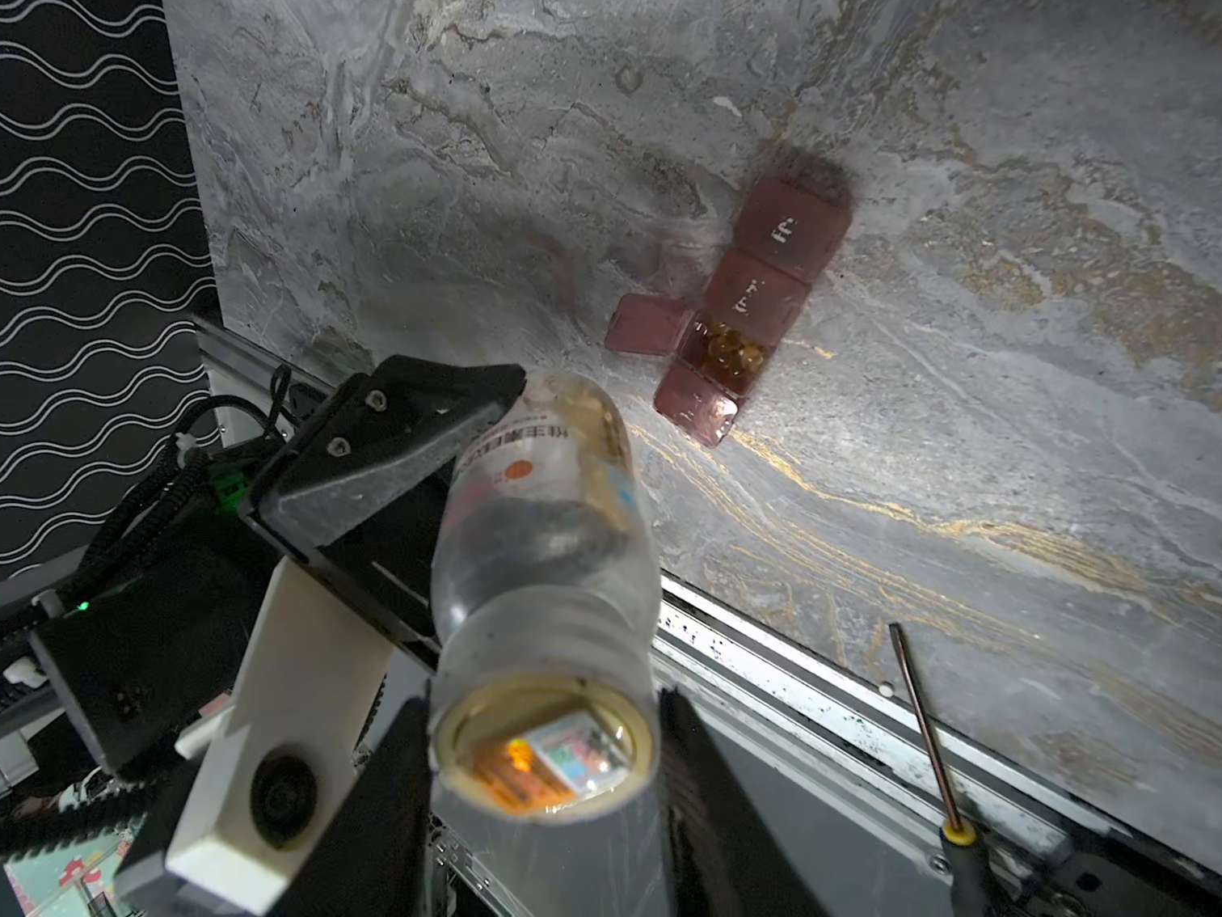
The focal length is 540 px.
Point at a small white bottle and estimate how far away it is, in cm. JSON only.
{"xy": [547, 595], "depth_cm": 9.3}
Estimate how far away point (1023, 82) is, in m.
0.18
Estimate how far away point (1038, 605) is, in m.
0.23
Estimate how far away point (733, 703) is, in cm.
33.9
